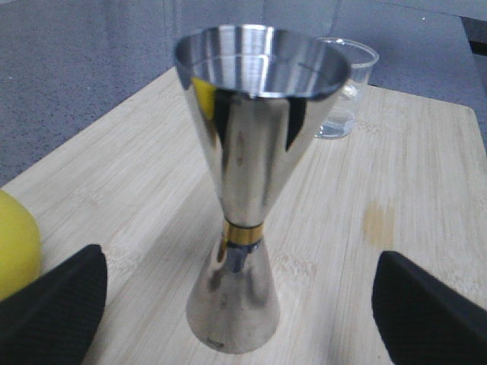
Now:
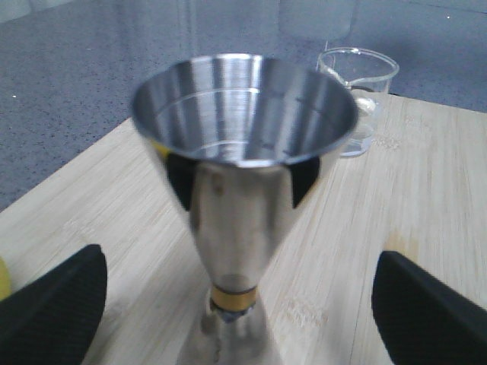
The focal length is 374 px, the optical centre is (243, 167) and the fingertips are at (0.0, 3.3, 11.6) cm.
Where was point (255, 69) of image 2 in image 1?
[268, 38]
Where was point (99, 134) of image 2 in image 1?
[97, 115]
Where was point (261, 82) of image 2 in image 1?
[272, 50]
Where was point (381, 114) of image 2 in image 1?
[362, 102]
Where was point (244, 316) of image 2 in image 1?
[250, 254]
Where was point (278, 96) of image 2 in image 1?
[285, 61]
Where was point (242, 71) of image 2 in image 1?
[258, 39]
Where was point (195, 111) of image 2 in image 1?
[220, 71]
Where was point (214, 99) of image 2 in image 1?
[234, 63]
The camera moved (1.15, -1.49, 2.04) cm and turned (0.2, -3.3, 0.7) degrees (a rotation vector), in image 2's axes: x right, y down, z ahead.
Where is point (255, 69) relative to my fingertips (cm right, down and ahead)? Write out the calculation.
Match in image 1: (268, 38)
Lens distortion: small
With the camera's turn undone = (268, 38) rotated by (-0.2, 3.3, -0.7) degrees = (288, 38)
Parallax in x = 288 − 255 = 33 px
Pixels from centre = 288 − 243 = 45 px
Depth = (focal length × move right − pixels from centre × move ahead) ÷ parallax = (374 × 1.15 − 45 × 2.04) ÷ 33 = (430.1 − 91.8) ÷ 33 = 338.3 ÷ 33 = 10.3 cm
Right of the camera = (x − centre x) × depth ÷ focal length = (255 − 243) × 10.3 ÷ 374 = 0.3 cm
Down from the camera = (y − centre y) × depth ÷ focal length = (69 − 167) × 10.3 ÷ 374 = -2.7 cm
From the fingertips = (right, down, depth) − fingertips = (0.3, -2.7, 10.3) − (0.0, 3.3, 11.6) = (0.3, -6.0, -1.3) cm
Is that point where the fingertips would close? no
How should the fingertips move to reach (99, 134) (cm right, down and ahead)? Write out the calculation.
Match in image 1: (97, 115)
Lens distortion: small
With the camera's turn undone = (97, 115) rotated by (-0.2, 3.3, -0.7) degrees = (121, 119)
Parallax in x = 121 − 99 = 22 px
Pixels from centre = 121 − 243 = -122 px
Depth = (focal length × move right − pixels from centre × move ahead) ÷ parallax = (374 × 1.15 − (-122) × 2.04) ÷ 22 = (430.1 − (-248.88)) ÷ 22 = 678.98 ÷ 22 = 30.9 cm
Right of the camera = (x − centre x) × depth ÷ focal length = (99 − 243) × 30.9 ÷ 374 = -11.9 cm
Down from the camera = (y − centre y) × depth ÷ focal length = (134 − 167) × 30.9 ÷ 374 = -2.7 cm
From the fingertips = (right, down, depth) − fingertips = (-11.9, -2.7, 30.9) − (0.0, 3.3, 11.6) = (-11.9, -6.0, 19.3) cm
Is that point where the fingertips would close? no
